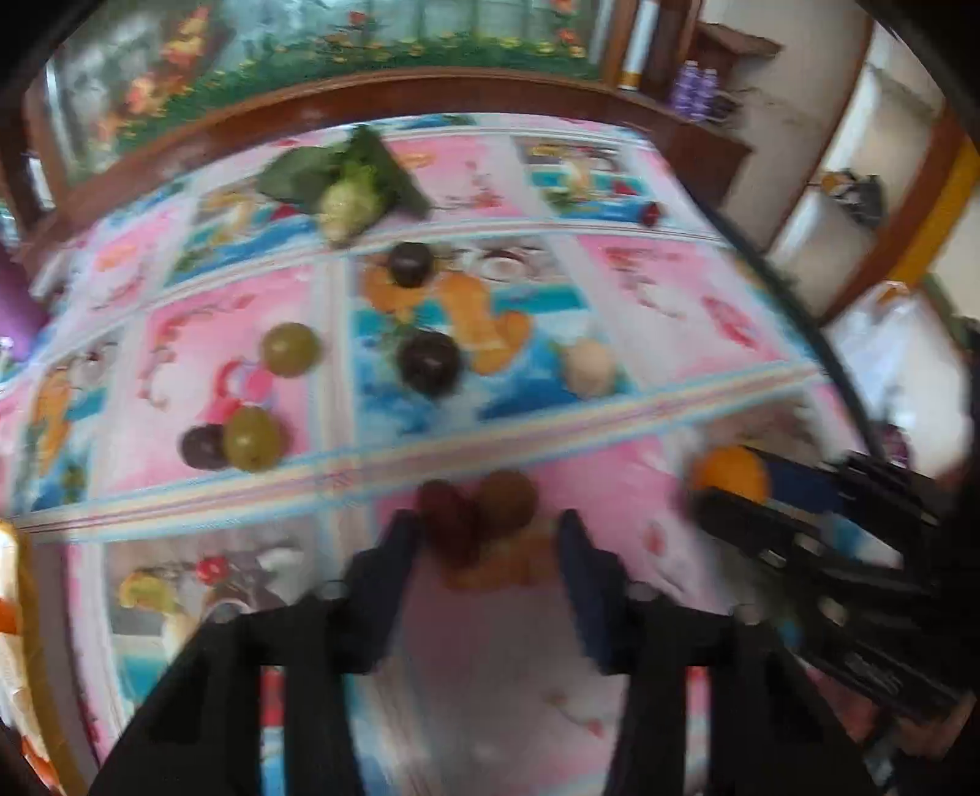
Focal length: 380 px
Question: Tell me how far into the scene the brown fruit at (505, 498) sits, measured from the camera. [cm] Number only.
Answer: 12.0

Question: Before the grasp: does the brown fruit at (505, 498) fit within a 1 cm grip aperture? (Y/N)
Answer: N

Question: the depth at the orange at (733, 468)? [cm] Number only.
Answer: 11.8

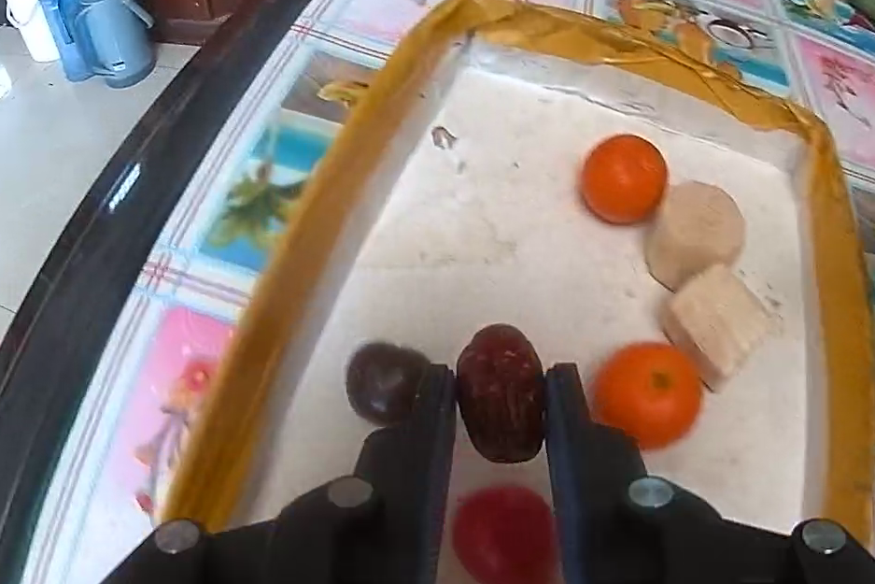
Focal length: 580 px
Question: Tell me how far into the scene the dark round fruit at (383, 376) sits, measured from the camera. [cm] Number only.
Answer: 15.9

Question: Before the grasp: does the orange at (622, 182) fit within a 6 cm grip aperture? (Y/N)
Answer: Y

Question: the depth at the wrinkled brown date at (502, 389)? [cm] Number only.
Answer: 11.5

